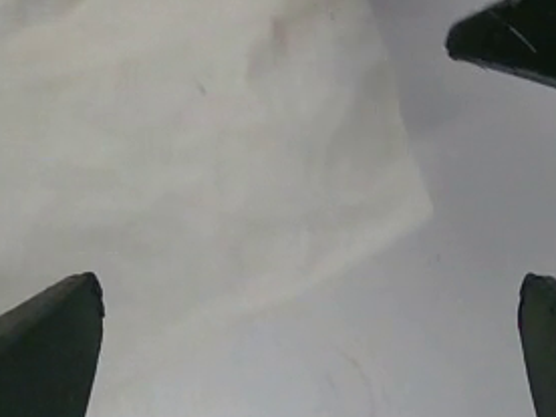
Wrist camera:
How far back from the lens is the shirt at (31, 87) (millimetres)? 279
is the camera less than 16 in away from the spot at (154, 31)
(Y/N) Y
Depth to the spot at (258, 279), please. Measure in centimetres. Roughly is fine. 34
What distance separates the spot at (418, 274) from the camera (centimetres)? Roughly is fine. 38
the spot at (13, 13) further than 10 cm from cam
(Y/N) Y
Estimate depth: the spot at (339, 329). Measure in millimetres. 356
